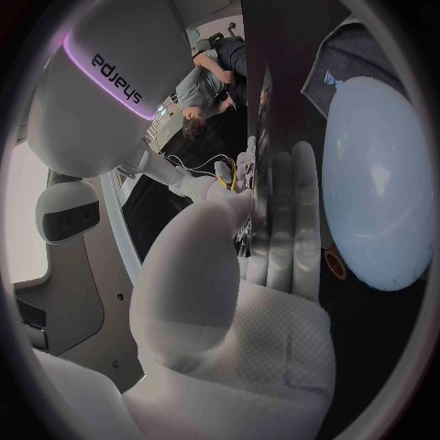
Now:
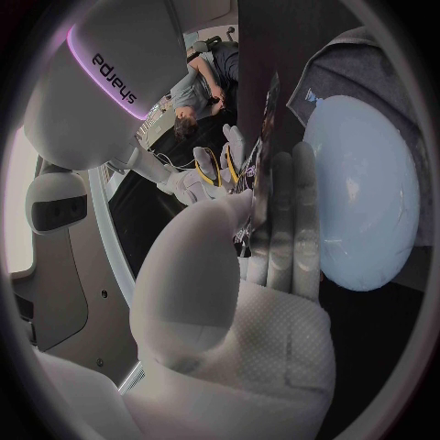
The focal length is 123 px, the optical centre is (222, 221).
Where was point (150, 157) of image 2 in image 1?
[161, 159]
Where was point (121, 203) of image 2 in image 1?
[135, 207]
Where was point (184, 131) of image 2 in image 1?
[193, 132]
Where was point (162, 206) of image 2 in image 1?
[175, 208]
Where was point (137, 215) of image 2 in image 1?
[151, 218]
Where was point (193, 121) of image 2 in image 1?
[202, 121]
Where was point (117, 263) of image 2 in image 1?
[133, 266]
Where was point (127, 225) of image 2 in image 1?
[141, 229]
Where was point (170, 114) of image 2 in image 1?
[178, 116]
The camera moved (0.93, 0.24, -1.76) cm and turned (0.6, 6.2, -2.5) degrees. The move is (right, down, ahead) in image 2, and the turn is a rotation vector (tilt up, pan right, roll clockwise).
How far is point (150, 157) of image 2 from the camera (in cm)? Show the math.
Match in image 1: (161, 159)
Lens distortion: too large to triangulate
Estimated depth ~ 41.2 cm
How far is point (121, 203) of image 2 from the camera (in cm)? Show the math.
Match in image 1: (135, 207)
Lens distortion: too large to triangulate
Estimated depth ~ 148.5 cm
